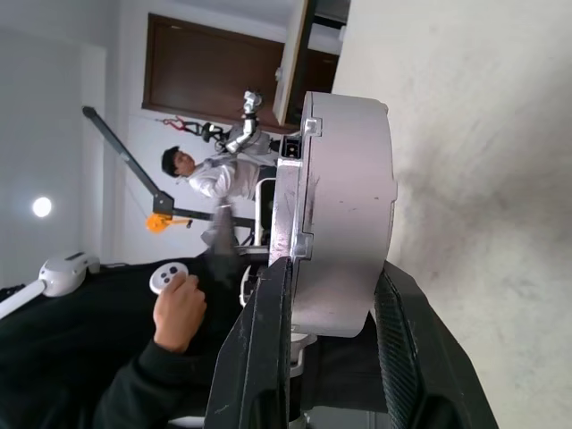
What's the depth to the spot at (566,126) (cm)? No need to be exact. Digits only. 14
What's the depth to the spot at (341,173) (cm)? No need to be exact. Digits only. 9
What's the depth to the spot at (476,403) (cm)? No need to be exact. Digits only. 6
What's the depth to the spot at (547,39) (cm)? No need to be exact. Digits only. 16
What's the depth to the spot at (307,264) (cm)? No need to be exact. Digits only. 9
What's the depth to the spot at (539,115) (cm)? No need to be exact. Digits only. 16
The spot at (515,126) closer than 25 cm to the lens? yes
how far between the spot at (566,126) and the spot at (547,39)
(in cm) No need to be exact. Digits only. 5
